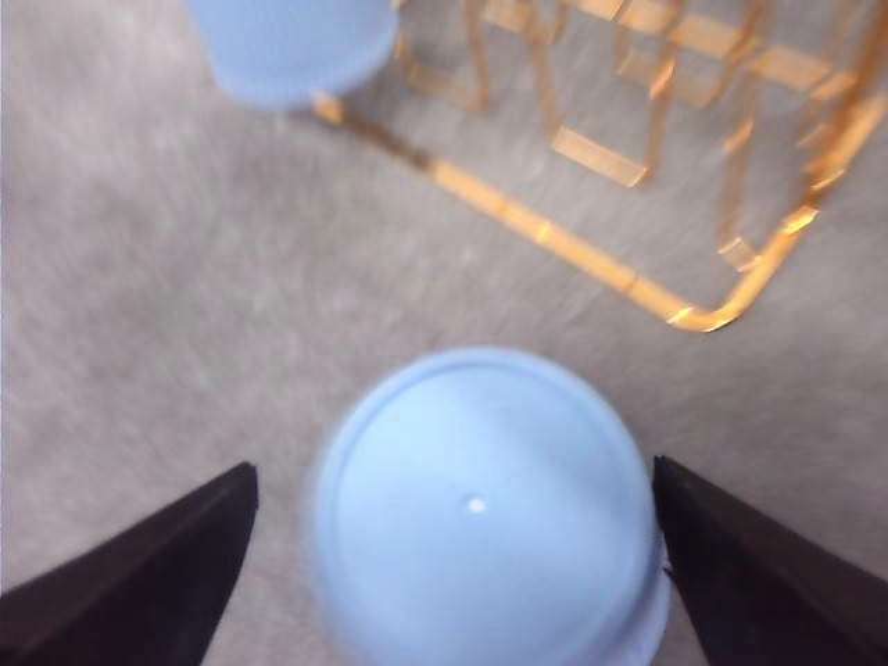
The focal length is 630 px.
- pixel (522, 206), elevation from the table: 0 millimetres
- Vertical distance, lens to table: 212 millimetres
